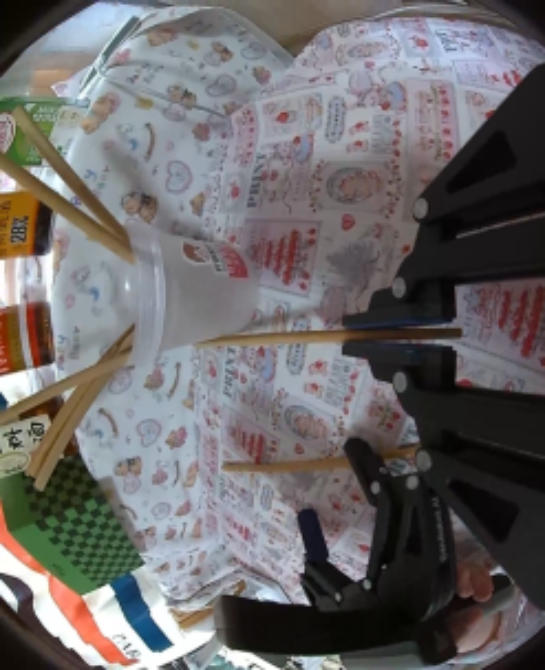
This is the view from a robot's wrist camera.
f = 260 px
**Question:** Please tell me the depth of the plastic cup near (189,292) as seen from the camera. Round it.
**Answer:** 14 centimeters.

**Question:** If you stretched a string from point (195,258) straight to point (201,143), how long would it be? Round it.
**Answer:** 16 centimeters.

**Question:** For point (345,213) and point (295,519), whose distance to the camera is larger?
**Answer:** Point (295,519).

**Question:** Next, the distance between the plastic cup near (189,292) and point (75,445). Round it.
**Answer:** 22 centimeters.

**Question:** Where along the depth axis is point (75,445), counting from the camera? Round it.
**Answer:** 18 centimeters.

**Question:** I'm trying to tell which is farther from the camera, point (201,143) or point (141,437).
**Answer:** Point (141,437).

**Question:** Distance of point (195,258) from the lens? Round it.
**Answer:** 15 centimeters.

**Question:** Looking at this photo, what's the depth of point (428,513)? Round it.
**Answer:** 8 centimeters.

